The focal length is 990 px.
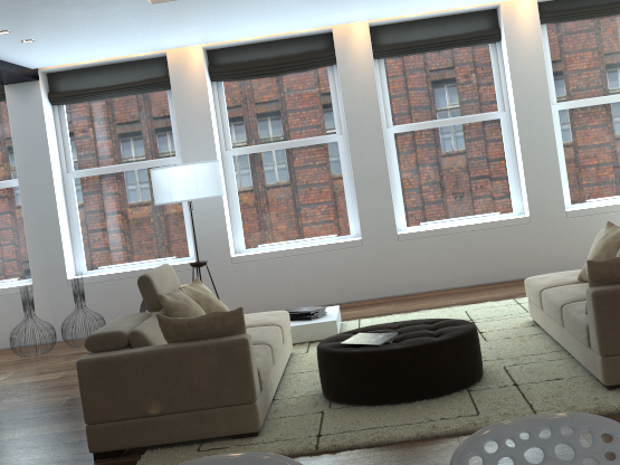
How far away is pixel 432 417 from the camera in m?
5.58

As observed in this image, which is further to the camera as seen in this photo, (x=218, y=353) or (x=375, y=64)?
(x=375, y=64)

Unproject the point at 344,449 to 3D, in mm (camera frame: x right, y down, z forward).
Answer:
(183, 1137, 5271)

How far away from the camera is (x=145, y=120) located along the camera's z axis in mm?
11259

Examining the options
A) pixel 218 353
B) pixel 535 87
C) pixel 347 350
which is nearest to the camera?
pixel 218 353

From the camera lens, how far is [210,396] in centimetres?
571

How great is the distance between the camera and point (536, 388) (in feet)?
19.3

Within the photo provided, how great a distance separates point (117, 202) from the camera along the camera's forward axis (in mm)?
11303

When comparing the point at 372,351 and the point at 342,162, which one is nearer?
the point at 372,351

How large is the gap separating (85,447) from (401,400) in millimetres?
1942

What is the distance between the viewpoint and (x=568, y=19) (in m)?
10.8

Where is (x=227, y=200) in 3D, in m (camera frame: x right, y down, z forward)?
(-0.93, -0.36, 11.19)

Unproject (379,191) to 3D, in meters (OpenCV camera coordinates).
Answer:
(0.76, -0.45, 10.79)

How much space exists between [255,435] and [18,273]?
647 centimetres

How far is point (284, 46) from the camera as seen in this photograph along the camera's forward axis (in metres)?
11.0

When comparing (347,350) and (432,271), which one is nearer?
(347,350)

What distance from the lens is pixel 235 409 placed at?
5.71 meters

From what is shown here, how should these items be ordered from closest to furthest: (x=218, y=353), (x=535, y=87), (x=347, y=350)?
(x=218, y=353) → (x=347, y=350) → (x=535, y=87)

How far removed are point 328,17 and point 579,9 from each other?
2.93 m

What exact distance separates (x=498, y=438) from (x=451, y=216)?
8928 mm

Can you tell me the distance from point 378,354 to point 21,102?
256 inches

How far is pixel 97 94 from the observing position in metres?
11.1

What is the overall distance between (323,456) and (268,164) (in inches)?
248
